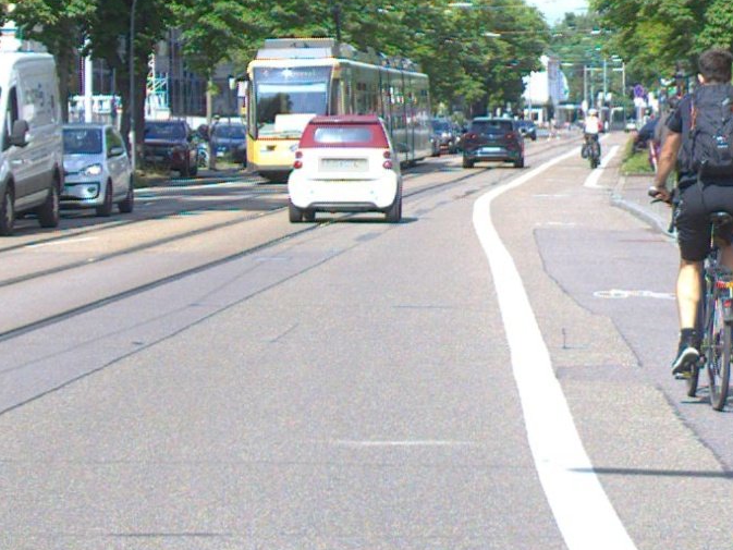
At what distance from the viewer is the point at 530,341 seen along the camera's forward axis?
25246mm

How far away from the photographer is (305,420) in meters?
18.7

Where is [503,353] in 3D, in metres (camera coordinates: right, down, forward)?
(0.90, 0.50, 24.29)

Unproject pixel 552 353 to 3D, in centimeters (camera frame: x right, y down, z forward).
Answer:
(120, 50, 2411)

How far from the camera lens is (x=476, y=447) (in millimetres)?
17386

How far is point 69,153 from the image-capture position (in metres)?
51.3

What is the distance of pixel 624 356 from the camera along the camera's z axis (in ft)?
79.0

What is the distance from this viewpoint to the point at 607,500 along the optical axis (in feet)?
49.3

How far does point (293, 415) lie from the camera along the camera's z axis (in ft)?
62.3

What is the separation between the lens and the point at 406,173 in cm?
5260

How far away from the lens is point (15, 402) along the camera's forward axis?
19.5 m

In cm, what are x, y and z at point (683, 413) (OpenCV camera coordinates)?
(167, 72, 1964)
